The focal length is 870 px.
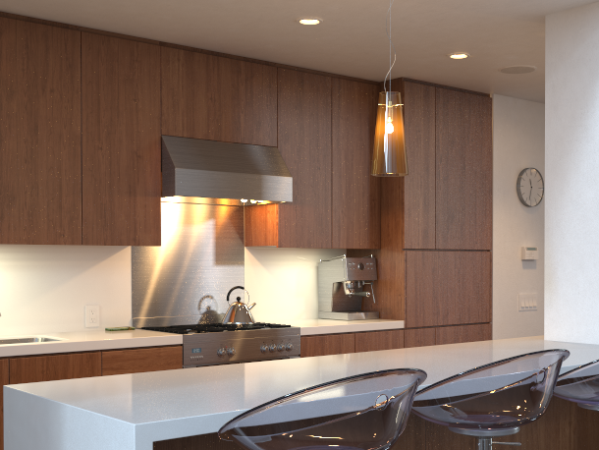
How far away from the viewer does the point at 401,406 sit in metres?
2.01

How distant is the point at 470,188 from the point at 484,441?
393cm

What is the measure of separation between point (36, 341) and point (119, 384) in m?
2.11

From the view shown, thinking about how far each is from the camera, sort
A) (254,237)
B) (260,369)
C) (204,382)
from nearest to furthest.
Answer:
1. (204,382)
2. (260,369)
3. (254,237)

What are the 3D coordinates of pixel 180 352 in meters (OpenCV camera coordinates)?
(-0.65, 0.69, 4.76)

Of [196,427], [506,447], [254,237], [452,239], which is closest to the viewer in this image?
[196,427]

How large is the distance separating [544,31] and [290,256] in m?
2.28

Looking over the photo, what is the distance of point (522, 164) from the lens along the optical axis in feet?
21.7

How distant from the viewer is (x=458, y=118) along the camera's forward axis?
6192mm

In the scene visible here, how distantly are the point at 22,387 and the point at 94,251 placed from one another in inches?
93.6

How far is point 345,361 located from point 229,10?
1.94 metres

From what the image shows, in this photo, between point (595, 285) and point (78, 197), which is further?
point (78, 197)

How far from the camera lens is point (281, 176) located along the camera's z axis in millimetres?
5311

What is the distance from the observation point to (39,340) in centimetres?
478

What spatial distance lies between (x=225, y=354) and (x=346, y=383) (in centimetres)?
308

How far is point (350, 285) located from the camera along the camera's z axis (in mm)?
5917

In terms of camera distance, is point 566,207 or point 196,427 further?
point 566,207

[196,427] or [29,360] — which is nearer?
[196,427]

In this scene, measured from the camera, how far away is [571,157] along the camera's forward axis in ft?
13.9

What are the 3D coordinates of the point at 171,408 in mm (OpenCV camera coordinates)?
(-348, 499, 2374)

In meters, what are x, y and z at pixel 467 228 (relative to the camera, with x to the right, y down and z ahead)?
(1.21, 0.02, 6.22)

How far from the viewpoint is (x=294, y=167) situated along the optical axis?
5570 mm

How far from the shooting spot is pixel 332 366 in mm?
3268
